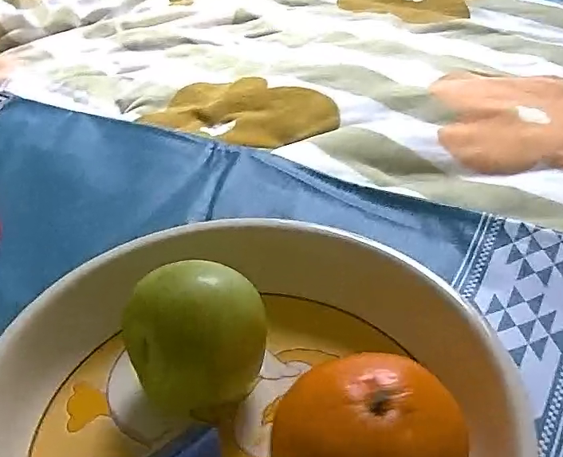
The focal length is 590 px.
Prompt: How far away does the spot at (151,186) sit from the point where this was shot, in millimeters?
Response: It's roughly 339 millimeters from the lens.

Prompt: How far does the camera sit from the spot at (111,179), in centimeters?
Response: Around 34.9 centimeters.

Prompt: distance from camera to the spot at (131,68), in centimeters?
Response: I'd estimate 94.0 centimeters.

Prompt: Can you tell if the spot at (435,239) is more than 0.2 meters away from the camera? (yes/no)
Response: yes

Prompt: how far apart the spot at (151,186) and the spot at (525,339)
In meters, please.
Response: Just about 0.218 meters.

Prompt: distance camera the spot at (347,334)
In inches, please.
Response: That's 9.2 inches.

